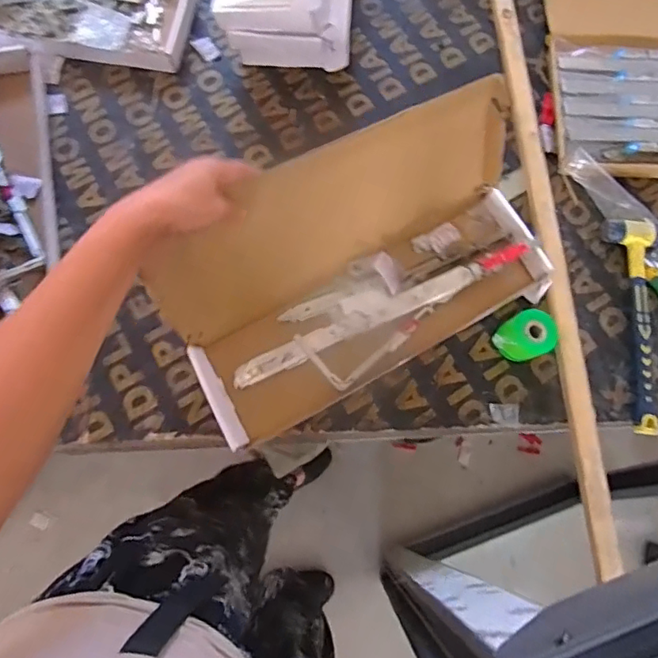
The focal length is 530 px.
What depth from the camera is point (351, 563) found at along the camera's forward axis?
4.692 ft

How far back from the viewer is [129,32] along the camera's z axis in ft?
2.315

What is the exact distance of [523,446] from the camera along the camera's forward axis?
1432 millimetres

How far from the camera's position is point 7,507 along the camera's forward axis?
0.367 meters

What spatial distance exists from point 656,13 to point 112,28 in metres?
0.782

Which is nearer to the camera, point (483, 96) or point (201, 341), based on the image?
point (483, 96)

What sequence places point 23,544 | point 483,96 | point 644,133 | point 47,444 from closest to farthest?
point 47,444, point 483,96, point 644,133, point 23,544

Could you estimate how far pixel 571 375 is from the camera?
0.620 metres

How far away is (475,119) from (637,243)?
0.271 m

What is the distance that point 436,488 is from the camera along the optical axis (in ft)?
4.655

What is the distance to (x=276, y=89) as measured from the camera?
706 millimetres

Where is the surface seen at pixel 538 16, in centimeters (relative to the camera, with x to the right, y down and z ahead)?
(31.9, -47.5, 74.3)

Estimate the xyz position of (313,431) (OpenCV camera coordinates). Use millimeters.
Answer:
(-17, 113, 620)

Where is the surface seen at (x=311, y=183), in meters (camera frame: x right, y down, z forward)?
(-0.017, -0.150, 0.530)

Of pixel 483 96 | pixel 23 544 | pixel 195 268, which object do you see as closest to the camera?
pixel 483 96

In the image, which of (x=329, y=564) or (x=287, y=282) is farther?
(x=329, y=564)

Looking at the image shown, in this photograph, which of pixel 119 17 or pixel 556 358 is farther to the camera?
pixel 119 17

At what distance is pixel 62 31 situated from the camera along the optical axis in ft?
2.339

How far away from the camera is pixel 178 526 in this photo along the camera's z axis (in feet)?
2.131

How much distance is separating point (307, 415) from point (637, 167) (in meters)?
0.544

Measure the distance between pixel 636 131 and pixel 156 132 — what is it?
0.642 metres

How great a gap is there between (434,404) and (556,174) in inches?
13.81

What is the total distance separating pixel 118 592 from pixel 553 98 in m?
0.747
